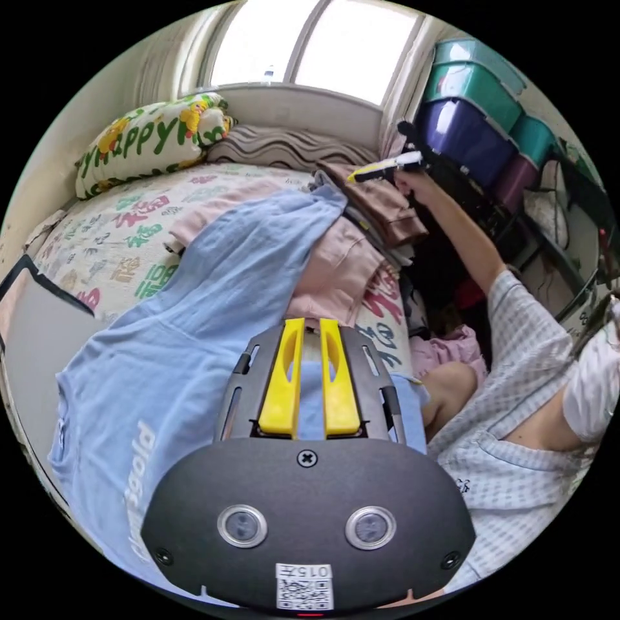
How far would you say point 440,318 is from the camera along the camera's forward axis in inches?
40.46

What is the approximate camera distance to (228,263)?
251 mm

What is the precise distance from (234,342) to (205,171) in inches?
34.75

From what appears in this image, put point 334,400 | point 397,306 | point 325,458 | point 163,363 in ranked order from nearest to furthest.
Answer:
1. point 325,458
2. point 334,400
3. point 163,363
4. point 397,306

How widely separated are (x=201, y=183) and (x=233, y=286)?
625 mm

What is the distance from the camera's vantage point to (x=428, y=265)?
843 millimetres

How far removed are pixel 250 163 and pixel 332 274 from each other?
893mm

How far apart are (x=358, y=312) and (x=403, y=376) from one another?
5.52 inches

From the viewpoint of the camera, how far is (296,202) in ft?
1.149

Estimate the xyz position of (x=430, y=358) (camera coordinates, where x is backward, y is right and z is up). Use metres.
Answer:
(-0.612, 0.459, -0.163)

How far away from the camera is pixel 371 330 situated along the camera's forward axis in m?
0.323

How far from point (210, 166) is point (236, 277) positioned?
88.8 centimetres

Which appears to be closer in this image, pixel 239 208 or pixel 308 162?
pixel 239 208

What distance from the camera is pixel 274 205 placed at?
0.320 meters

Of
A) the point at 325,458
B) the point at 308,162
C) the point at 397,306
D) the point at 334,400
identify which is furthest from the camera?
the point at 308,162

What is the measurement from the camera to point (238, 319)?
0.239 meters

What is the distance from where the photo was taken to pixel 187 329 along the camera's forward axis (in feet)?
0.733

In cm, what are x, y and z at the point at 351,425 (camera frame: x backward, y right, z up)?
(-6.0, 1.5, -4.1)

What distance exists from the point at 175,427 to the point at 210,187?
712 millimetres

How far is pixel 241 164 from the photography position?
697 millimetres

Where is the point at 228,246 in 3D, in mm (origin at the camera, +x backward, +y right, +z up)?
(-257, -132, 110)

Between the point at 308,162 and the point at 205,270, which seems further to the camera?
the point at 308,162

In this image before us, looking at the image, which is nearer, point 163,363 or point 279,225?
point 163,363
